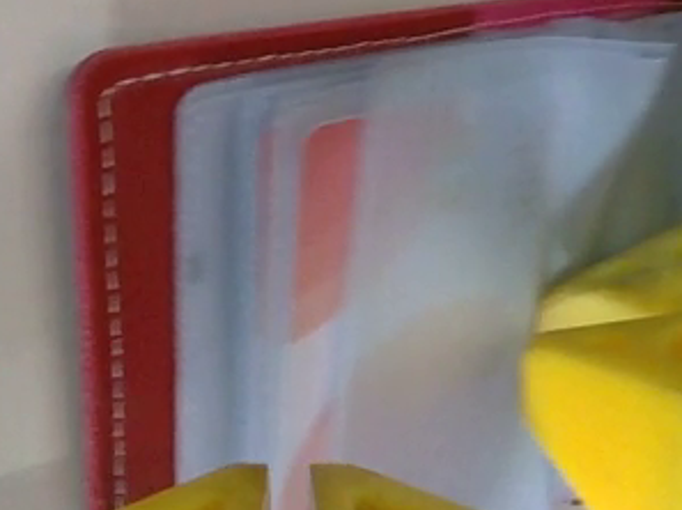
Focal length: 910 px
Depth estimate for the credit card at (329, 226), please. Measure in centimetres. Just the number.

11.2

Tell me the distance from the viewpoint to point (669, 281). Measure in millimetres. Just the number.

145

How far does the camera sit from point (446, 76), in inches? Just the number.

4.6

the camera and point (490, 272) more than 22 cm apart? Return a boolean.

false

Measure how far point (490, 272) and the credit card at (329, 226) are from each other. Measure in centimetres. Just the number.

3.3

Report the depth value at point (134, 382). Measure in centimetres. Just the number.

10.7

